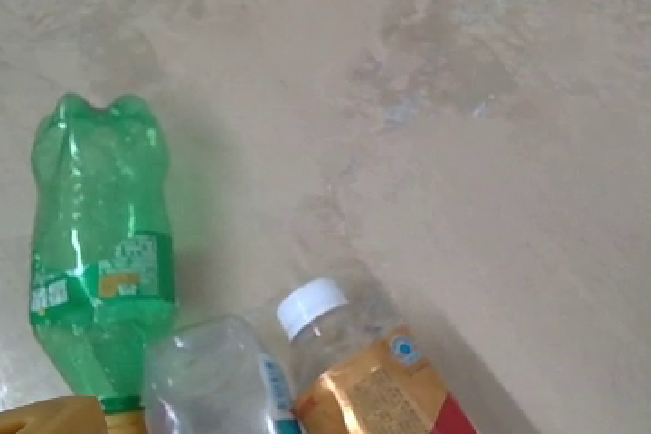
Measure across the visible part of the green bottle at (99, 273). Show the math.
Actual span ~ 5.9 cm
Edge pixels: (32, 273), (173, 274)
Apparent span = sqrt((173 - 32)**2 + (274 - 273)**2) = 141 px
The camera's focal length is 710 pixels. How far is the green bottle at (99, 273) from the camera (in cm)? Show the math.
Depth = focal length * actual span / apparent span = 710 * 5.9 / 141 = 29.7 cm
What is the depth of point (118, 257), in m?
0.307
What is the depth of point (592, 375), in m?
0.332
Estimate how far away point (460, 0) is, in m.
0.420
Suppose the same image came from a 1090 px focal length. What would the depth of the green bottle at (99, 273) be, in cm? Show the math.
Depth = focal length * actual span / apparent span = 1090 * 5.9 / 141 = 45.6 cm
